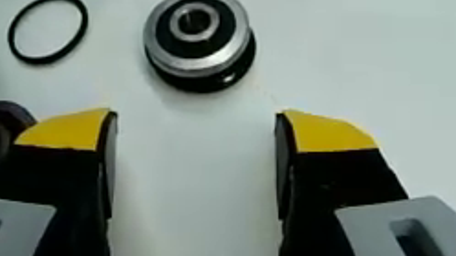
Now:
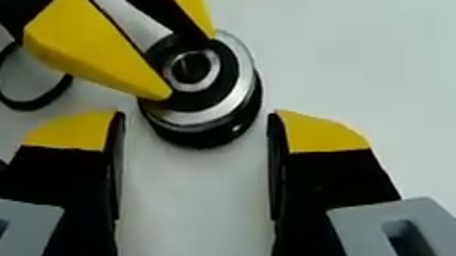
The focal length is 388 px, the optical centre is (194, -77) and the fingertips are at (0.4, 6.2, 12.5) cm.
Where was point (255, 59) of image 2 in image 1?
[249, 20]
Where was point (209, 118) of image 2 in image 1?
[207, 65]
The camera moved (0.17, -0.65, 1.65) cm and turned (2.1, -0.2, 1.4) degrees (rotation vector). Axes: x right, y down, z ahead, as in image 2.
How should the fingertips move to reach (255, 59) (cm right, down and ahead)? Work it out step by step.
In image 1: (249, 20)
Lens distortion: too large to triangulate
Depth by eye ≈ 14.6 cm
Right of the camera ≈ 2.4 cm
Down from the camera ≈ 5.4 cm
Offset = (right, down, depth) − fingertips = (2.4, 5.4, 14.6) − (0.4, 6.2, 12.5) = (2.0, -0.8, 2.1) cm
If I closed now, would that point be between the fingertips? no
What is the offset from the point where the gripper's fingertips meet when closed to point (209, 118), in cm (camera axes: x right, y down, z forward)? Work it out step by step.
In image 1: (207, 65)
Lens distortion: too large to triangulate
Depth by eye ≈ 10.9 cm
Right of the camera ≈ 0.5 cm
Down from the camera ≈ 6.0 cm
Offset = (right, down, depth) − fingertips = (0.5, 6.0, 10.9) − (0.4, 6.2, 12.5) = (0.1, -0.2, -1.6) cm
If I closed now, would that point be between the fingertips? yes
